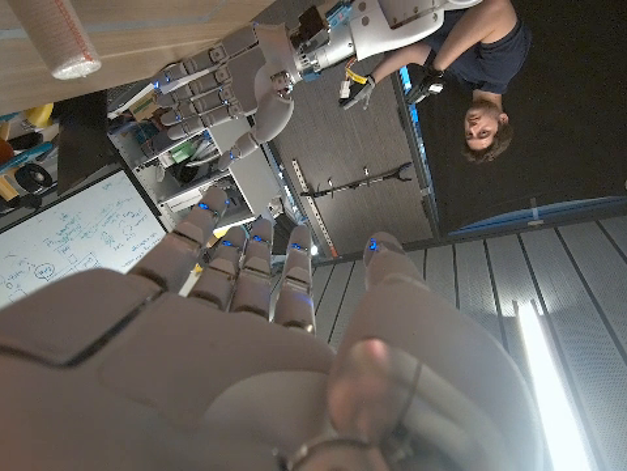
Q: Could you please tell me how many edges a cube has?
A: 12 edges
Q: How far into the scene is the person at x=470, y=66, counting from the camera in cm? Format: JSON
A: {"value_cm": 124}
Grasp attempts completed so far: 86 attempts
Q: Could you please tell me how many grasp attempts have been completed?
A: So far, 86 attempts have been completed.
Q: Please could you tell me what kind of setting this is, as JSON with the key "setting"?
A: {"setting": "indoor workshop or lab"}
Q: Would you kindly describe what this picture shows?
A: An upside-down view of a workspace shows two grey robotic hands with blue lights on their fingers, a person wearing dark gloves, and a whiteboard with writing on it.
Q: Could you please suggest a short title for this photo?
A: Robot hands in a workshop
